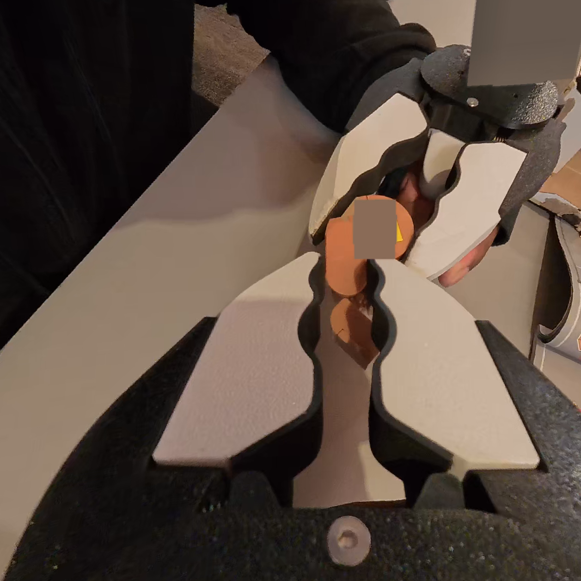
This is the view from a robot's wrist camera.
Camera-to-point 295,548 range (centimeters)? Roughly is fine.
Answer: 5 cm
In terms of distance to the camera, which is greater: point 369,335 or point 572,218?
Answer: point 572,218
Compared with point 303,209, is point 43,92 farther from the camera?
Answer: no
